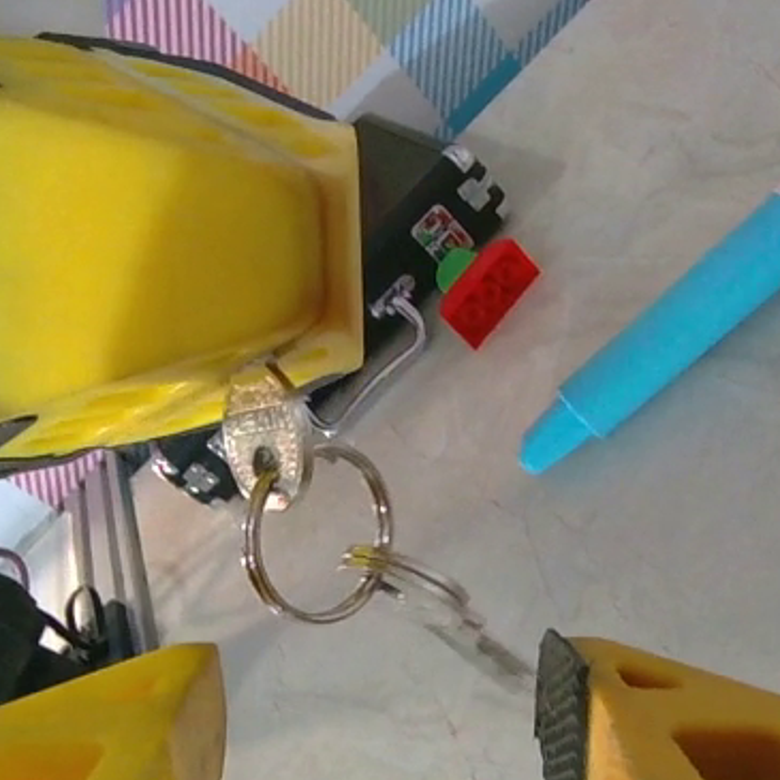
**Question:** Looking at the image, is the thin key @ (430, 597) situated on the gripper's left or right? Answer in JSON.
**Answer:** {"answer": "right"}

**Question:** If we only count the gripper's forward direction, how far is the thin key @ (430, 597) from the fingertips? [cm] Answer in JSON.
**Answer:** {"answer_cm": 25.4}

